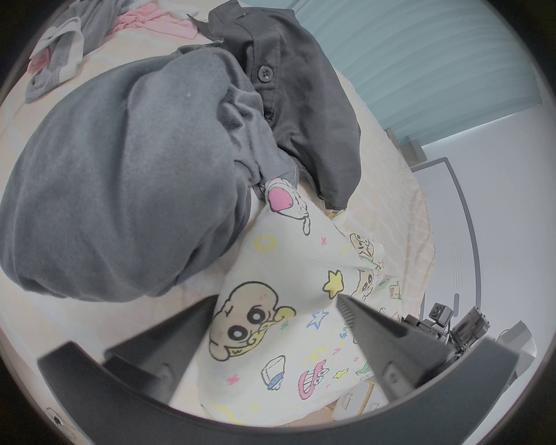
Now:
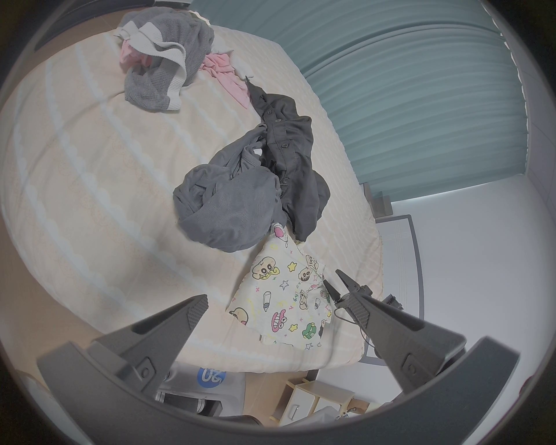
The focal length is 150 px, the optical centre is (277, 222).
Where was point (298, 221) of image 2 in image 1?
[324, 167]
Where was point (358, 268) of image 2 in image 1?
[408, 231]
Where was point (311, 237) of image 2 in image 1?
[353, 199]
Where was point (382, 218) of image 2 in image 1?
[417, 165]
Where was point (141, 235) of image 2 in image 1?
out of view
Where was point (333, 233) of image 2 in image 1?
[375, 188]
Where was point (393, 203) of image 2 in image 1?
[424, 147]
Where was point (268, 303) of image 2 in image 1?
[280, 374]
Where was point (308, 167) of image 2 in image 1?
[308, 40]
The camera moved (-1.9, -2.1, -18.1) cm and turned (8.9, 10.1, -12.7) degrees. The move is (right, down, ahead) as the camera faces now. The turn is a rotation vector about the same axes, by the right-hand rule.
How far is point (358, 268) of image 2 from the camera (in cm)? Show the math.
In image 1: (408, 231)
Lens distortion: too large to triangulate
Estimated depth ≈ 82.2 cm
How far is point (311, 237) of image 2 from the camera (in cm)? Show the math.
In image 1: (353, 199)
Lens distortion: small
Without the rotation = (353, 199) rotated by (-8.9, -10.1, 12.7) degrees = (323, 236)
Parallax in x = 323 − 311 = 12 px
Pixels from centre = 323 − 277 = 46 px
Depth = (focal length × move right − pixels from centre × move ahead) ÷ parallax = (150 × (-1.9) − 46 × (-18.1)) ÷ 12 = (-285 − (-832.6)) ÷ 12 = 547.6 ÷ 12 = 45.6 cm
